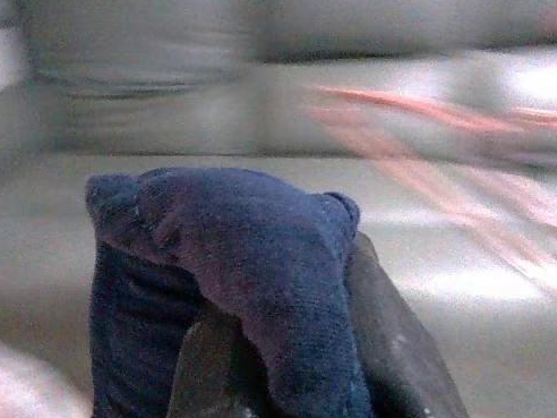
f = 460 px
the spot at pixel 190,353-the spot at pixel 461,95 closer to camera - the spot at pixel 190,353
true distance the spot at pixel 173,279 to the spot at pixel 153,272 - 0.006 meters
farthest of the spot at pixel 486,3 and the spot at pixel 173,279 - the spot at pixel 486,3
which farther the spot at pixel 153,272 vs the spot at pixel 22,189 - the spot at pixel 22,189
the spot at pixel 263,308 range from camera - 0.057 meters
Distance (the spot at pixel 461,95, the spot at pixel 190,353) - 1.002 meters
